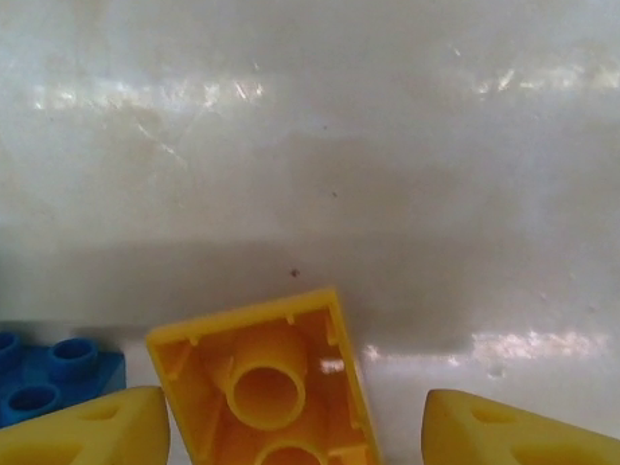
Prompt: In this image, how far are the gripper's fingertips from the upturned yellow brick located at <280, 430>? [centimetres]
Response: I estimate 0.4 centimetres.

